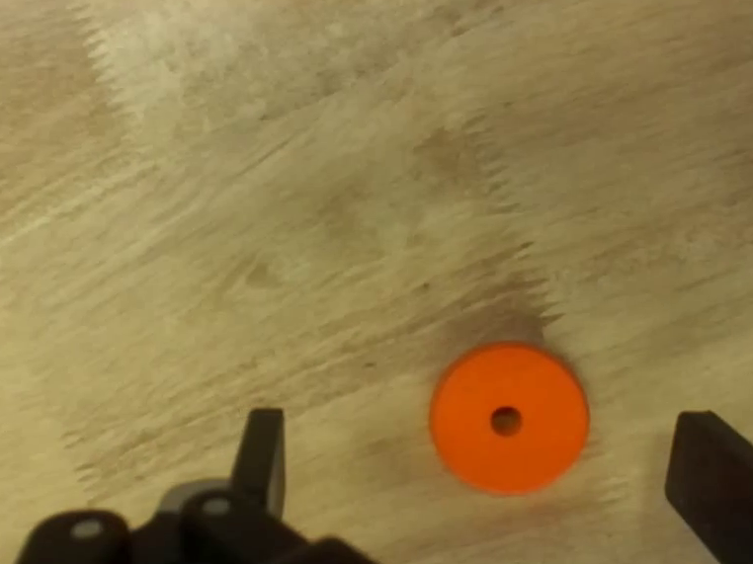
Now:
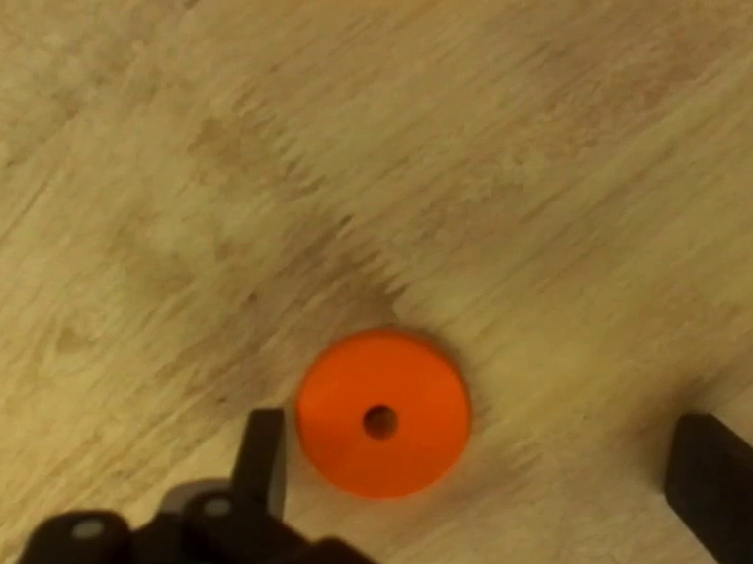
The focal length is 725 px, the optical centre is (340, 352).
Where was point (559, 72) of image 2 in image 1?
[747, 176]
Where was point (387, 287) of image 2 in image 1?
[543, 312]
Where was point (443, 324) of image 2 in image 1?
[581, 356]
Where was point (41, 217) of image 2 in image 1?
[273, 168]
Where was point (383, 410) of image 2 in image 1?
[512, 413]
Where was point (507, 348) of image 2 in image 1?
[629, 394]
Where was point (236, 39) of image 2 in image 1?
[485, 71]
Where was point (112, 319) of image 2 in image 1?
[301, 269]
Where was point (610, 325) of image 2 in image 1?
[725, 401]
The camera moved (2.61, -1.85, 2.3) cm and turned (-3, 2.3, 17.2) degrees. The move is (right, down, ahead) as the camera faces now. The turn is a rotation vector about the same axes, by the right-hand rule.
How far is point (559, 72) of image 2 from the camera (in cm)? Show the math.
Same point in image 1: (747, 176)
Lens distortion: small
Without the rotation = (747, 176) rotated by (3, -2.3, -17.2) degrees = (642, 31)
Disparity in x = 642 − 559 = 83 px
Pixels from centre = 642 − 340 = 302 px
Depth = (focal length × move right − pixels from centre × move ahead) ÷ disparity = (725 × 2.61 − 302 × 2.3) ÷ 83 = (1892.25 − 694.6) ÷ 83 = 1197.65 ÷ 83 = 14.4 cm
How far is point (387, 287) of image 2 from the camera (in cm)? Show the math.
Same point in image 1: (543, 312)
Lens distortion: small
Without the rotation = (543, 312) rotated by (3, -2.3, -17.2) degrees = (487, 221)
Disparity in x = 487 − 387 = 100 px
Pixels from centre = 487 − 340 = 147 px
Depth = (focal length × move right − pixels from centre × move ahead) ÷ disparity = (725 × 2.61 − 147 × 2.3) ÷ 100 = (1892.25 − 338.1) ÷ 100 = 1554.15 ÷ 100 = 15.5 cm
